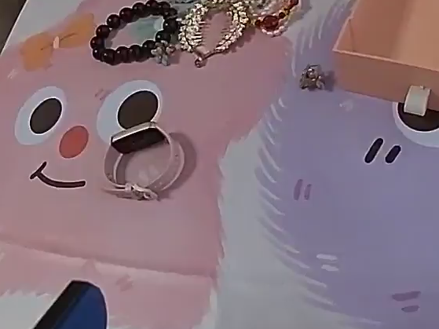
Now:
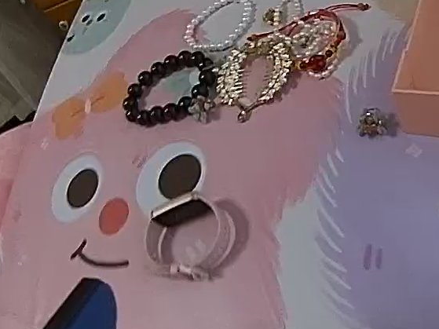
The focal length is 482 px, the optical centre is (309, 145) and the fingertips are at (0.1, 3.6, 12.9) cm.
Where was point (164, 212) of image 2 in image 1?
[122, 138]
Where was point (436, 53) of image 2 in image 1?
[376, 24]
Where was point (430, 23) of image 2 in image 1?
out of view
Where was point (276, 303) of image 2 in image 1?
[215, 224]
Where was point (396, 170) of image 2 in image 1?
[331, 120]
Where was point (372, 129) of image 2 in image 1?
[312, 83]
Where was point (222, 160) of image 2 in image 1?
[178, 98]
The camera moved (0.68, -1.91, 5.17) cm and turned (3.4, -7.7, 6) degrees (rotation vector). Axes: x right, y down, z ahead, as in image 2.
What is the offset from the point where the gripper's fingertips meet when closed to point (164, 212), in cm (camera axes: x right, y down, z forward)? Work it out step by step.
Match in image 1: (122, 138)
Lens distortion: too large to triangulate
Depth ≈ 34.0 cm
Right of the camera ≈ -10.7 cm
Down from the camera ≈ 4.9 cm
From the fingertips = (right, down, depth) − fingertips = (-10.7, 4.9, 34.0) − (0.1, 3.6, 12.9) = (-10.8, 1.3, 21.1) cm
Between the fingers? no
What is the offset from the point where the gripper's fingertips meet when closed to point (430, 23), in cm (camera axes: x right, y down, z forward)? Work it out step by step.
Match in image 1: out of view, so can't triangulate
Depth ≈ 33.8 cm
Right of the camera ≈ 8.9 cm
Down from the camera ≈ -8.9 cm
From the fingertips = (right, down, depth) − fingertips = (8.9, -8.9, 33.8) − (0.1, 3.6, 12.9) = (8.8, -12.5, 20.9) cm
Between the fingers? no
